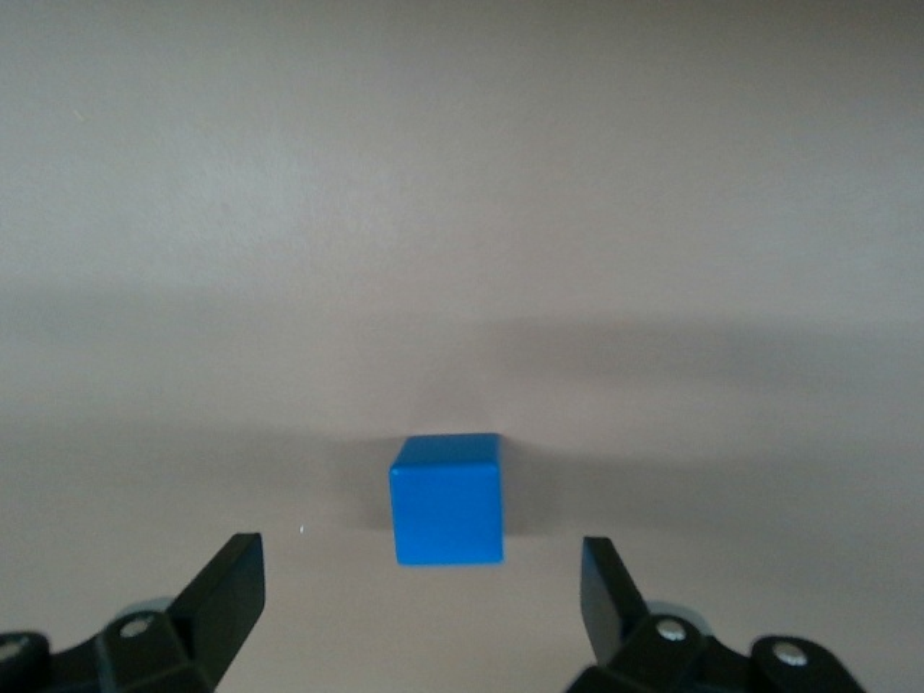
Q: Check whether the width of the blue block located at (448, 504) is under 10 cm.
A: Yes.
